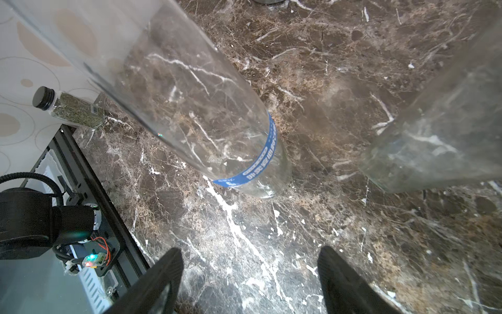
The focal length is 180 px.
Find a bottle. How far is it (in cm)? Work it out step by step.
Location: (68, 108)
Opposite edges: (64, 120), (73, 96)
Apparent span = √((73 − 64)² + (120 − 96)²) = 26 px
Actual span ≈ 5.2 cm
Depth = focal length × actual span / apparent span = 180 × 5.2 / 26 = 36.0 cm
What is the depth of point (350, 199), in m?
0.222
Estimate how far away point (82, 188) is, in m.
0.386
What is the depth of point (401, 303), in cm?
18.6
